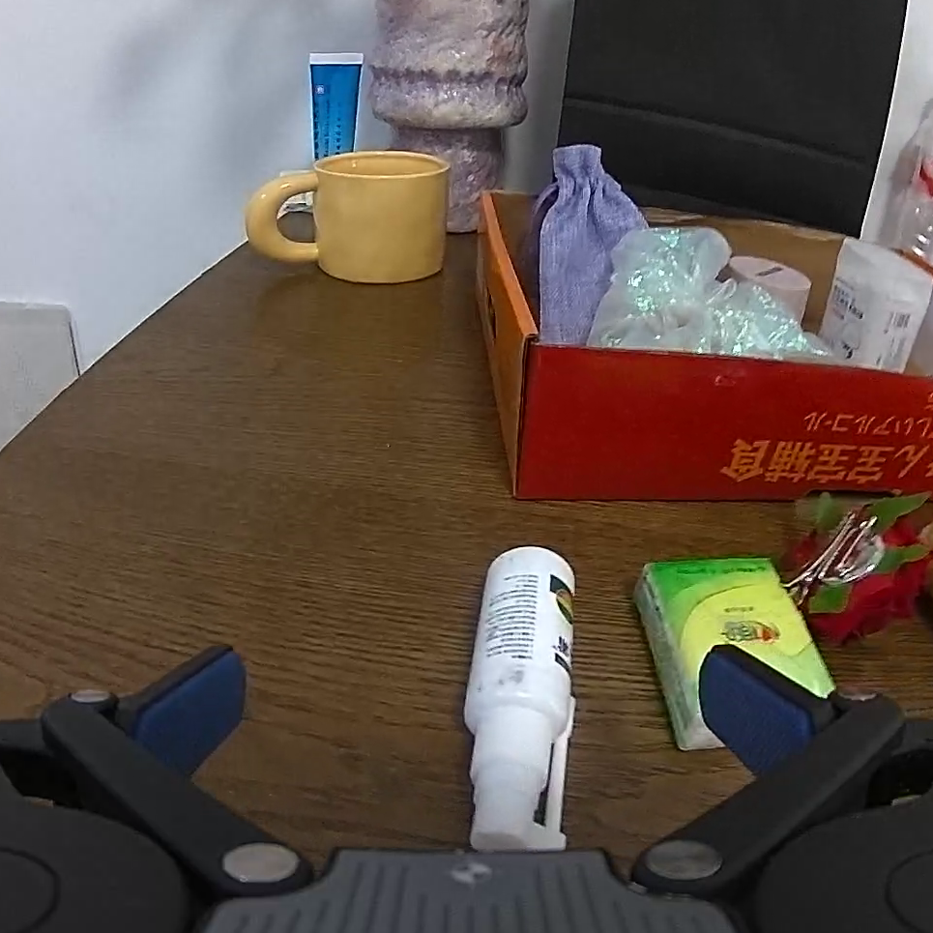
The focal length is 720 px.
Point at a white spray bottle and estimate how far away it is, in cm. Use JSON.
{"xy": [520, 677], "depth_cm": 18.4}
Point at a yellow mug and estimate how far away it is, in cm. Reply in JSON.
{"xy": [375, 213], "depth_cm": 44.9}
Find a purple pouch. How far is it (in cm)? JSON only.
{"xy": [578, 232], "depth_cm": 39.9}
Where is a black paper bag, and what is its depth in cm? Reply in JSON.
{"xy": [733, 48], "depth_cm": 44.5}
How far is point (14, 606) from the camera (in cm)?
22.0
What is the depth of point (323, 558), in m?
0.257
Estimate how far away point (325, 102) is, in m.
0.544
